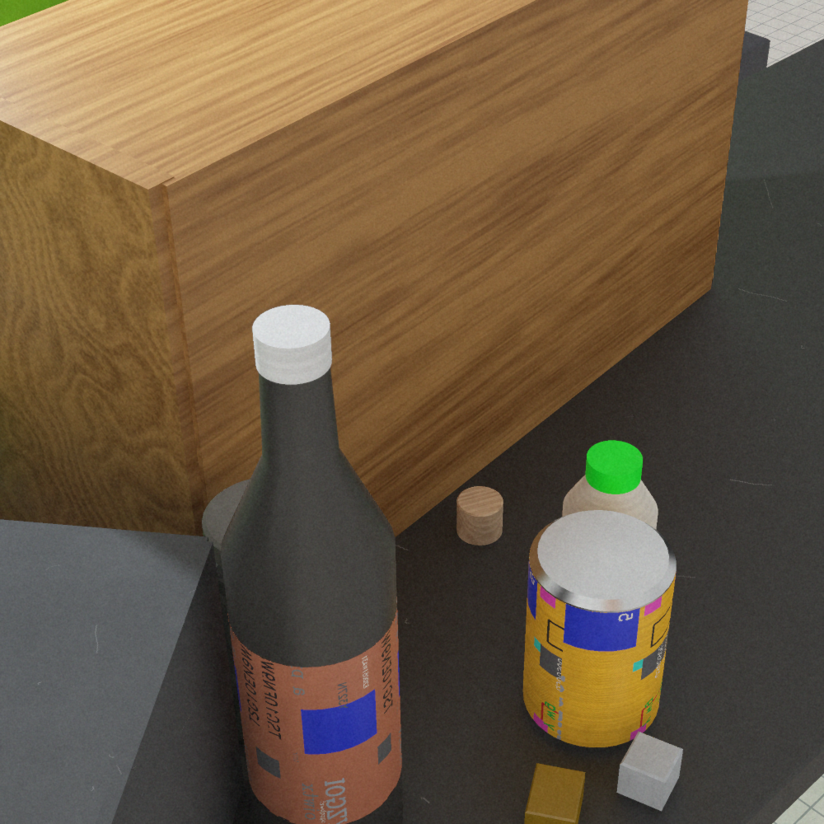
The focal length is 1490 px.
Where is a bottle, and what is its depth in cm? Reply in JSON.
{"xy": [312, 601], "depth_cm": 61.7}
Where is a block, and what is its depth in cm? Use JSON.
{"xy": [554, 796], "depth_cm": 74.1}
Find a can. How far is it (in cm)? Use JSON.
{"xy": [596, 627], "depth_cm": 73.2}
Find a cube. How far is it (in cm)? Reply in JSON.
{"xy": [649, 770], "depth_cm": 74.9}
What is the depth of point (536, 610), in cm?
75.5
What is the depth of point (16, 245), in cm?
75.5
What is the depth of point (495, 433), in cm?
97.2
